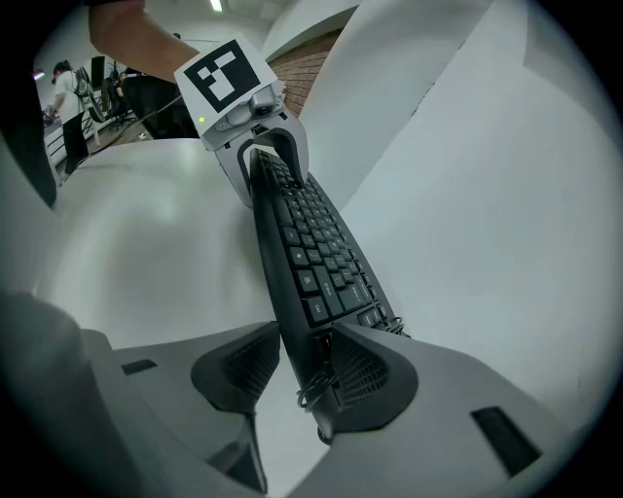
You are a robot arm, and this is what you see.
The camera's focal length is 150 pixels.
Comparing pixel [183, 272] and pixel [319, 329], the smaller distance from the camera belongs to pixel [319, 329].
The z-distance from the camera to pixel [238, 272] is 18.0 cm.
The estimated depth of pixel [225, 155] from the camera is 13.3 cm.
